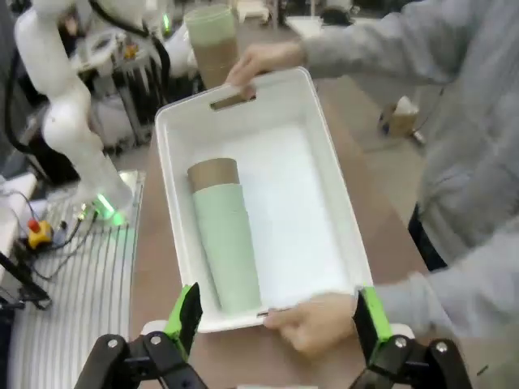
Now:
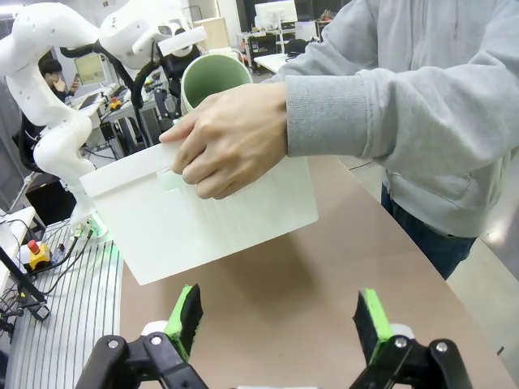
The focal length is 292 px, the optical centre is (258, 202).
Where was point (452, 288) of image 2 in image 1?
hidden
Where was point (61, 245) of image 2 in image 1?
[63, 222]
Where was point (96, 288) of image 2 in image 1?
[100, 280]
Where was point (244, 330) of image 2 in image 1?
[263, 372]
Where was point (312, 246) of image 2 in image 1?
hidden
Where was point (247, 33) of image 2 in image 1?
out of view
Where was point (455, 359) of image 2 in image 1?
on the gripper
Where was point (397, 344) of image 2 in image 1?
on the gripper
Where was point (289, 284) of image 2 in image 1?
hidden
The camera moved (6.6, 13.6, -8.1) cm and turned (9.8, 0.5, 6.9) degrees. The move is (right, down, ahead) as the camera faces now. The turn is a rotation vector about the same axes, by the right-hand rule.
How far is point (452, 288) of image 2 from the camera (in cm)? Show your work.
Match in image 1: hidden, so can't triangulate
Estimated depth ≈ 132.4 cm
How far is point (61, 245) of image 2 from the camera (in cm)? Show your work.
Match in image 1: (63, 222)
Lens distortion: too large to triangulate
Estimated depth ≈ 89.3 cm
